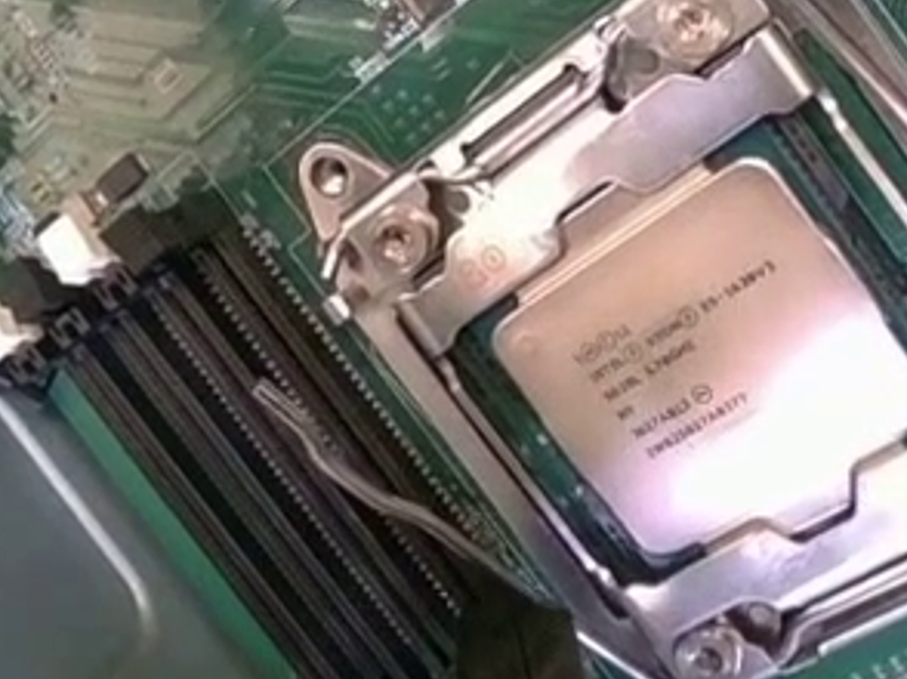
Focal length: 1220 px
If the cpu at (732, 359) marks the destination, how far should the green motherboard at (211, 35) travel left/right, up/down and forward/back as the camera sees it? right 6.7 centimeters, down 4.4 centimeters, back 1.8 centimeters
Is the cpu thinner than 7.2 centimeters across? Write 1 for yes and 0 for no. 1
